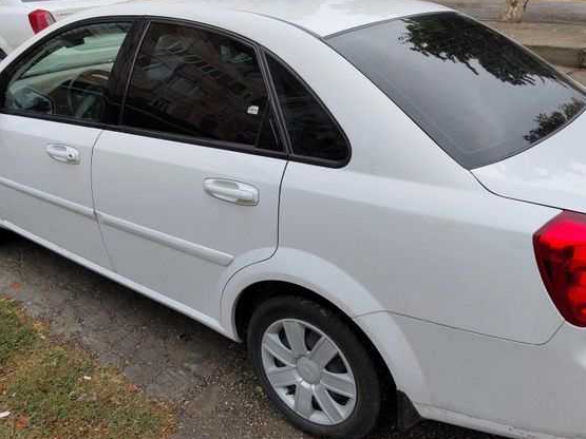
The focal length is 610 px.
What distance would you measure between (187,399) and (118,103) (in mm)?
1422

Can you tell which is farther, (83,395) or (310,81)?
(83,395)

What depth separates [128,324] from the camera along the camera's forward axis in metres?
3.41

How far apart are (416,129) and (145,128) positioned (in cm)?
131

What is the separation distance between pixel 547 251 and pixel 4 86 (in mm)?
3104

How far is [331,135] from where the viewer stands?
7.21ft

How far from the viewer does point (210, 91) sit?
2587 mm

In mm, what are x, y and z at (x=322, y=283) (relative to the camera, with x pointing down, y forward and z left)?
(230, 2188, -106)

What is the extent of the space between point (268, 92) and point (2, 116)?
192cm

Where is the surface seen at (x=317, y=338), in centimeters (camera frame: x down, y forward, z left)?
(47, 241, -10)

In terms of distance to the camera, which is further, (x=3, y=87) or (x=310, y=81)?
(x=3, y=87)

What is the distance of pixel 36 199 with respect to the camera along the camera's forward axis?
3434mm

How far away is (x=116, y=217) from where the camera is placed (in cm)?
293

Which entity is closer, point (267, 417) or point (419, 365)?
point (419, 365)

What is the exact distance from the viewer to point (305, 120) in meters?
2.28

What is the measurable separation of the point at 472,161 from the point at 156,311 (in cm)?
218

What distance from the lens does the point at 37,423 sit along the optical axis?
2658 millimetres

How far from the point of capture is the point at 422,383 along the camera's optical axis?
2.10 m

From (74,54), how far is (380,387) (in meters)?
2.35

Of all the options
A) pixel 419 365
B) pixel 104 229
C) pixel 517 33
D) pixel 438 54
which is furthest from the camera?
pixel 517 33

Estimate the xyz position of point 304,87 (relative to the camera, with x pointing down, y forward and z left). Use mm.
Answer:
(-488, 2280, -43)

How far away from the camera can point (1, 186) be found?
144 inches

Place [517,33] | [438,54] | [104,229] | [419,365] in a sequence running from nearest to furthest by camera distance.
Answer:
[419,365] < [438,54] < [104,229] < [517,33]
